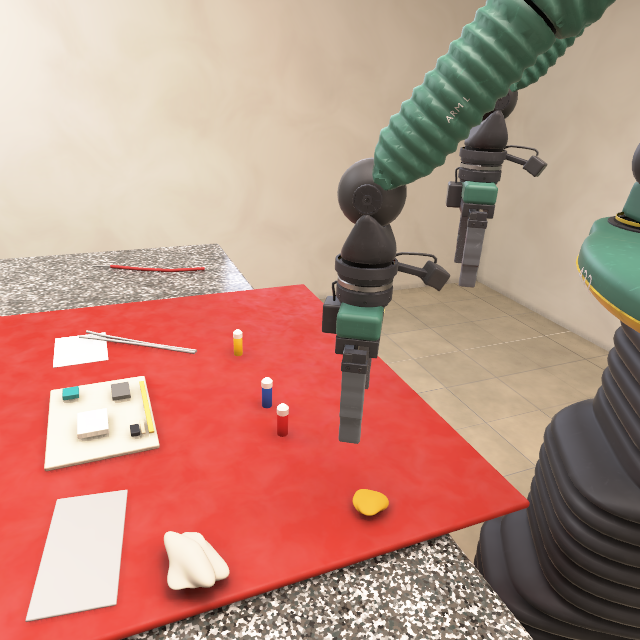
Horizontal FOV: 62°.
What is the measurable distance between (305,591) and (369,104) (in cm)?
293.3

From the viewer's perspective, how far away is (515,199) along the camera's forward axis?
3.466 m

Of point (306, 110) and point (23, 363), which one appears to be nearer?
point (23, 363)

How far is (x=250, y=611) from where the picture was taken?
591mm

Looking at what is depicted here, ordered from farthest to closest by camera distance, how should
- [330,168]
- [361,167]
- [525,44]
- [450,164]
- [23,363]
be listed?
[450,164]
[330,168]
[23,363]
[361,167]
[525,44]

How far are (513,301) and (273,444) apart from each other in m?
3.088

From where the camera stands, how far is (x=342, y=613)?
0.594m

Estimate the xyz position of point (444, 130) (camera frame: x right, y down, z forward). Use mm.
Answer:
(115, -175, 491)

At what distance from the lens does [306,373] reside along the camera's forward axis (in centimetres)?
104.2

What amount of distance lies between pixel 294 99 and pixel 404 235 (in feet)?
3.746

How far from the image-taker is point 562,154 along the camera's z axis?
10.096 feet

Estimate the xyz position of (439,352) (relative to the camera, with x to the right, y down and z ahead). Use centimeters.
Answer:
(64.5, 17.5, 286.3)

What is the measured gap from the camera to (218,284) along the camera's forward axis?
1.499 meters

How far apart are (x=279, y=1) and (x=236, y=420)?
2523mm

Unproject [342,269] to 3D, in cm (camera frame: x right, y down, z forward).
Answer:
(2.4, -5.4, 57.0)

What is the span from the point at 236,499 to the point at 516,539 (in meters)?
0.542

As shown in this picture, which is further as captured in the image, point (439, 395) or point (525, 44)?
point (439, 395)

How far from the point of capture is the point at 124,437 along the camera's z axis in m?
0.826

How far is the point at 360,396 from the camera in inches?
22.76

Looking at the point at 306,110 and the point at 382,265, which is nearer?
the point at 382,265

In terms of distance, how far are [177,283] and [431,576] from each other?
1086 millimetres

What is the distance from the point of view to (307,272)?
3.365 meters

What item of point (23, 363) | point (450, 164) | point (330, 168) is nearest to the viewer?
point (23, 363)
